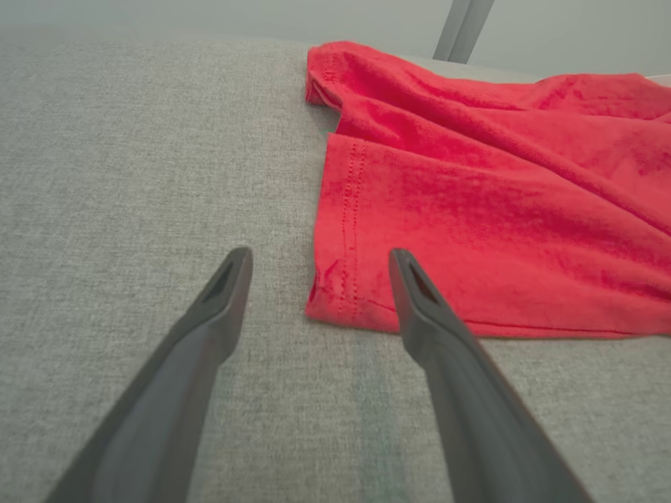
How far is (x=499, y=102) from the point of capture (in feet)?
0.763

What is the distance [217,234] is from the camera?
0.141 m

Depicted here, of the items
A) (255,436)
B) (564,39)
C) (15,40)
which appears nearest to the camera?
(255,436)

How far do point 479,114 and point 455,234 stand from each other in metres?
0.090

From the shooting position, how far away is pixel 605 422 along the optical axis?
0.416ft

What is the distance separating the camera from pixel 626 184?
0.201 meters

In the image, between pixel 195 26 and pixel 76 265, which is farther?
pixel 195 26

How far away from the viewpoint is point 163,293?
12.1cm

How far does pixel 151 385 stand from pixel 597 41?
89.5cm

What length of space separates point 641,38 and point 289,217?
0.875m

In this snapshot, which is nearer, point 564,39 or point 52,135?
point 52,135

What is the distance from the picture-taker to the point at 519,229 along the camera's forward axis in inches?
6.50

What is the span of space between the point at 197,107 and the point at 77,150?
0.232 feet

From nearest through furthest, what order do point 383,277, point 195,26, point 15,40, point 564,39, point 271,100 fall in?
1. point 383,277
2. point 271,100
3. point 15,40
4. point 195,26
5. point 564,39

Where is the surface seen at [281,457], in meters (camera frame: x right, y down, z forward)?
(-0.016, 0.061, 0.101)

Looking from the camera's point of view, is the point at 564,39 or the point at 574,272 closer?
the point at 574,272

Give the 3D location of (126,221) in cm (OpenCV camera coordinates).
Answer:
(-8.9, -1.3, 13.7)

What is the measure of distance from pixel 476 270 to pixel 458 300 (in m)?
0.018

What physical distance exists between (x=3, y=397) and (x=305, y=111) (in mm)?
197

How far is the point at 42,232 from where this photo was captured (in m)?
0.127

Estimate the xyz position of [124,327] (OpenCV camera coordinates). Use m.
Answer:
(-0.073, 0.026, 0.112)

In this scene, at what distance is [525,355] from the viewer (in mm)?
136

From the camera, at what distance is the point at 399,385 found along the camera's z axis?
0.119 metres
